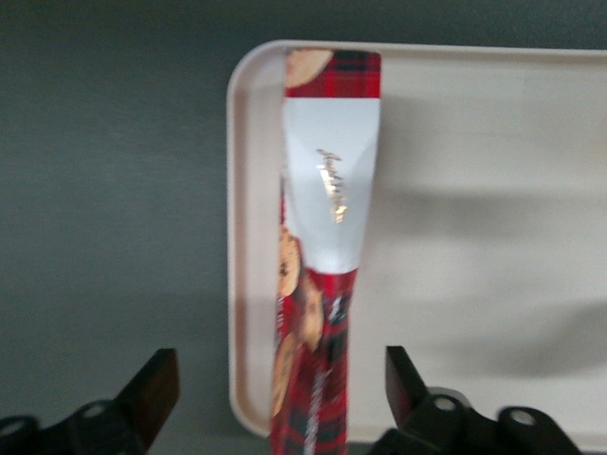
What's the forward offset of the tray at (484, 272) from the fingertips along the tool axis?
~0.088 m
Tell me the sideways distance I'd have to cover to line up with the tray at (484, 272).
right: 0.134 m
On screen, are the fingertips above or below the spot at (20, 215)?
below
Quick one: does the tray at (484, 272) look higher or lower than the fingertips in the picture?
higher
